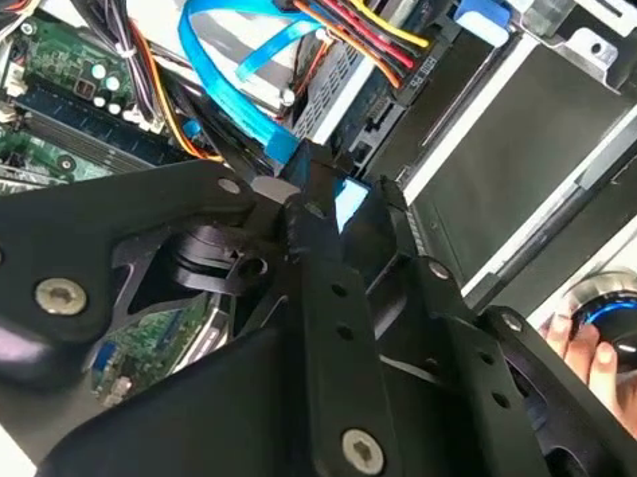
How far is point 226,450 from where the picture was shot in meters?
0.064

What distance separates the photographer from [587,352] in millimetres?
410

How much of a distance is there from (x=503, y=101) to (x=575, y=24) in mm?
124

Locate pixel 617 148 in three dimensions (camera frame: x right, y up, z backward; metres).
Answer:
(0.099, 0.030, -0.176)

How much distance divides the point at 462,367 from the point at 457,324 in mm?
12

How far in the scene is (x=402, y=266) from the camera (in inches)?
4.90

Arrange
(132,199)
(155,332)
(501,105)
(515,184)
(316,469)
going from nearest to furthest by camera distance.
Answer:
(316,469) < (132,199) < (515,184) < (501,105) < (155,332)

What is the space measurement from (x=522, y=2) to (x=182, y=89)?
169 mm

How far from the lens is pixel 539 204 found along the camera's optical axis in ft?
0.627

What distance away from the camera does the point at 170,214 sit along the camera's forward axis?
93mm

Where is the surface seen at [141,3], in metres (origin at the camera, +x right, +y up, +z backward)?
(-0.102, 0.136, -0.299)

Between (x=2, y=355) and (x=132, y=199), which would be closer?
(x=2, y=355)

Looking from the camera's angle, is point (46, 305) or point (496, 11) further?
point (496, 11)

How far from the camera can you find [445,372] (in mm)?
93

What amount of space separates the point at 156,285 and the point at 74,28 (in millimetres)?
259

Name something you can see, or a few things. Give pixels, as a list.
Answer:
- flat blue data wire (222,2)

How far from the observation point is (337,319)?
8.4cm

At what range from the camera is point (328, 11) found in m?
0.163
